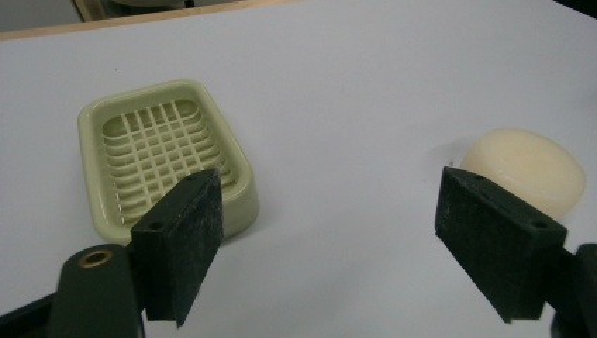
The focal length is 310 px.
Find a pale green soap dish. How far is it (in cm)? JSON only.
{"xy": [156, 137], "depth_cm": 20.9}
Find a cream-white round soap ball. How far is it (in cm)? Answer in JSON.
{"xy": [513, 157], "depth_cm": 18.9}
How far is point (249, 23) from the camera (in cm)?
35.7
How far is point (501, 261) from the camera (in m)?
0.072
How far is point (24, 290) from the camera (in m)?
0.157
